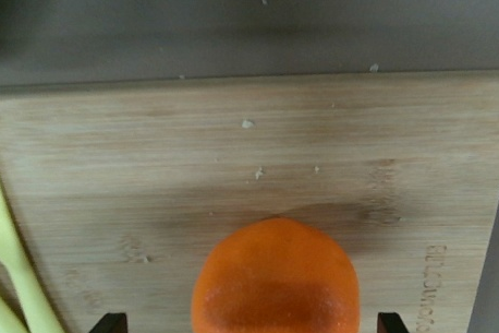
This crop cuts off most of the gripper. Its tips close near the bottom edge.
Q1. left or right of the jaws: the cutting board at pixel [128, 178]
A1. left

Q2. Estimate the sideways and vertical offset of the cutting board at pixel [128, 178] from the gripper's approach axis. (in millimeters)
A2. left: 59, up: 52

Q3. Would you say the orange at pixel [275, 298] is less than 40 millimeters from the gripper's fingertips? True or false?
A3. True

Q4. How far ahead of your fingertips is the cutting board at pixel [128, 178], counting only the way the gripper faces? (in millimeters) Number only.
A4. 33

